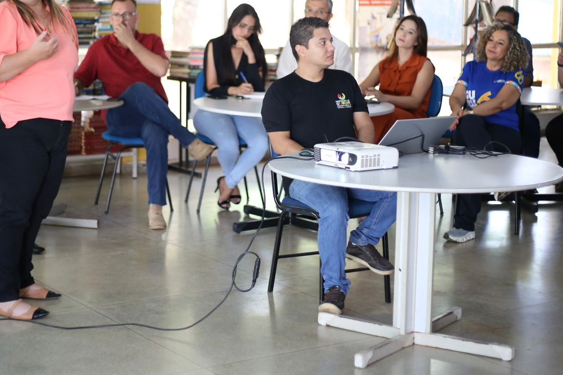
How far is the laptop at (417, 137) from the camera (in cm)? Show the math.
Edge pixels: (379, 143), (456, 117)
Real size ≈ 32.8 cm
Apparent size = √((456 - 379)² + (143 - 117)²) = 81 px
Focal length ≈ 900 px
Distance from the camera = focal length · real size / apparent size = 900 · 32.8 / 81 = 364.4 cm
